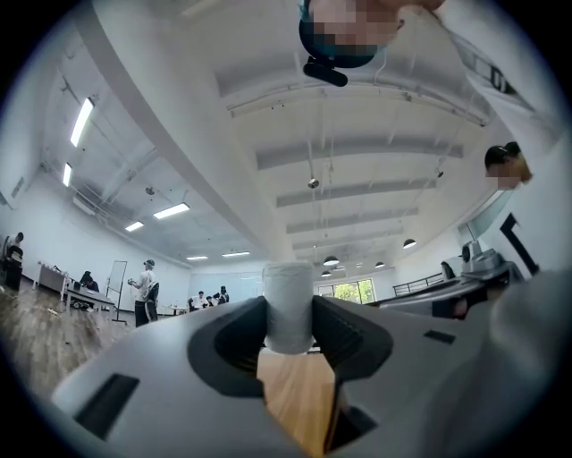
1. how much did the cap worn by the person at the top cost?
Can't tell from a photo.
2. What's the length of the vector from the surface at <291, 196> to the white beamed ceiling seen at <357, 151> (cm)? Return JSON.
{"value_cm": 202}
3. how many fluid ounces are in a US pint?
There are 16 US fluid ounces in a US pint.
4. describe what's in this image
A fisheye view from a gripper with dark jaws around a white cylindrical object, in a bright white room with a beamed ceiling, a person leaning in at the top and several other people around the room.
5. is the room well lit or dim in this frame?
Well lit.
